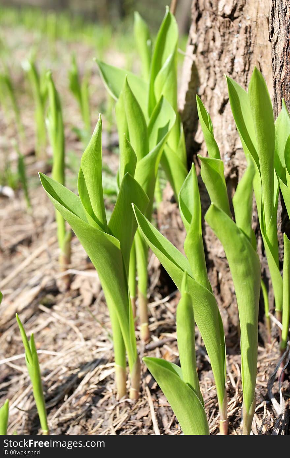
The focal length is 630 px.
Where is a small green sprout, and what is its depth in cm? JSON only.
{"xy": [34, 375], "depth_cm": 32.6}
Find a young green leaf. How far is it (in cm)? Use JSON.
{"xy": [258, 184], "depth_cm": 31.1}
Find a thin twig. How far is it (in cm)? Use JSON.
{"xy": [152, 412], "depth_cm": 35.2}
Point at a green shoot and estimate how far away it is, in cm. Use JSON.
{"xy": [236, 258], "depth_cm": 26.3}
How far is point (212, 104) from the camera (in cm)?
39.1
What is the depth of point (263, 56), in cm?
35.3
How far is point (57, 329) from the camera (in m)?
0.45
